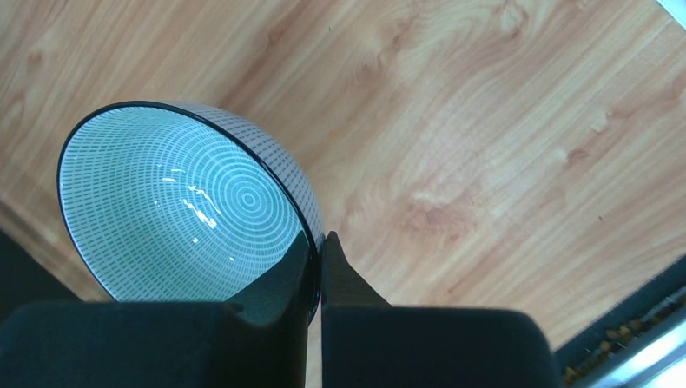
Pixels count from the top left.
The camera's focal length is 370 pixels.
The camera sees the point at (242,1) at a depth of 216mm.
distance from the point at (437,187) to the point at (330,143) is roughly 69mm
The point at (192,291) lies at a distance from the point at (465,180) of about 160mm.
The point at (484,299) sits 235mm from the camera.
